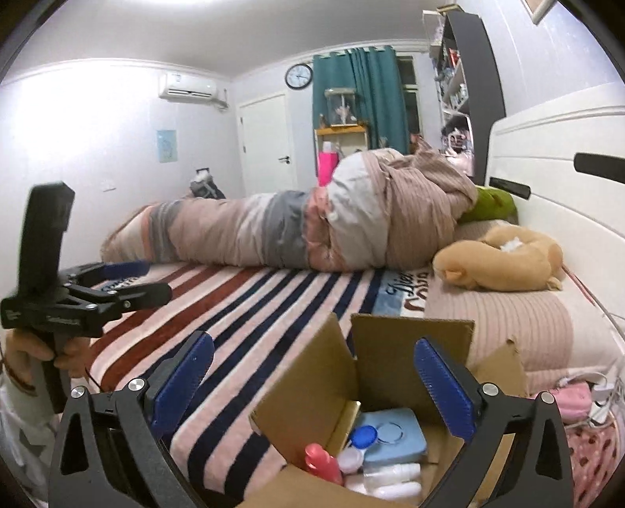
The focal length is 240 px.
What distance separates the surface at column 289, row 140 from the camera in feet? Leave out the unit. 10.3
Could you tell me how far apart the surface at column 283, row 432 and the surface at column 487, row 374 really are in feet? Leave out the unit. 0.6
whats closer to the camera the surface at column 311, row 180 or the surface at column 487, row 374 surface at column 487, row 374
Tell me the distance between the surface at column 280, row 187 and the surface at column 305, row 408. [feet] Leave out the unit. 11.3
I'm wondering how far the surface at column 289, row 140 is from the surface at column 311, row 180. [feet] Leave out the unit. 2.2
Which object has the greater depth, the surface at column 283, row 432 or the surface at column 305, row 408? surface at column 305, row 408
So which is further, the surface at column 434, row 83 or the surface at column 280, row 187? surface at column 280, row 187
